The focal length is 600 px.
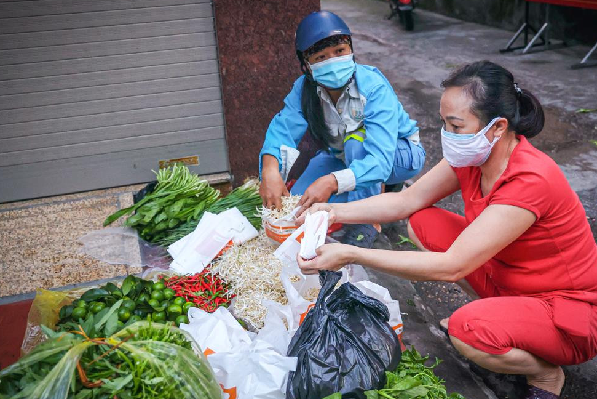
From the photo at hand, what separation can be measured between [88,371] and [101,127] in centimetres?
281

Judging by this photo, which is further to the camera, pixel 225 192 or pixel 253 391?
pixel 225 192

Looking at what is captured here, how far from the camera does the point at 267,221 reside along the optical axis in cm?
319

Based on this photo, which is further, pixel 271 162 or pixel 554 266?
pixel 271 162

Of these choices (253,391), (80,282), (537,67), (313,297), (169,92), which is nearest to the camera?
(253,391)

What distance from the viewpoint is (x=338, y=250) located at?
2478 mm

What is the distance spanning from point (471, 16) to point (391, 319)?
8.66 m

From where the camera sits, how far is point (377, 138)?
3.40m

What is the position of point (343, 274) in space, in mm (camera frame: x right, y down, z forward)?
(210, 351, 2813)

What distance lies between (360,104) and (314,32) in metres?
0.49

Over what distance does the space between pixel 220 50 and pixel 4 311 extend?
2116mm

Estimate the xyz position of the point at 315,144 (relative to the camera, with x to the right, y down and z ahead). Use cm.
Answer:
(12, -40, 437)

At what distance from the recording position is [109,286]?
2755 mm

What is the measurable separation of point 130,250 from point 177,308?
1.16 metres

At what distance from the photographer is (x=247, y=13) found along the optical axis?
4099 mm

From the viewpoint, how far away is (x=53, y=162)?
4367mm

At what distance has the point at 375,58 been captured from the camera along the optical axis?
27.7ft

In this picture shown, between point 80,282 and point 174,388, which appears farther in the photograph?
point 80,282

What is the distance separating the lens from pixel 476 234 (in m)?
2.40

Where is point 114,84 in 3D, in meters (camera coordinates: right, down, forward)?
(-1.28, -0.80, 4.23)

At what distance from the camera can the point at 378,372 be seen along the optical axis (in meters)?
2.20

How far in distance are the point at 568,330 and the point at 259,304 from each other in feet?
4.54

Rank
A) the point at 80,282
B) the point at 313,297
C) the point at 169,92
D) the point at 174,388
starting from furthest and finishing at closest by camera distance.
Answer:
the point at 169,92
the point at 80,282
the point at 313,297
the point at 174,388
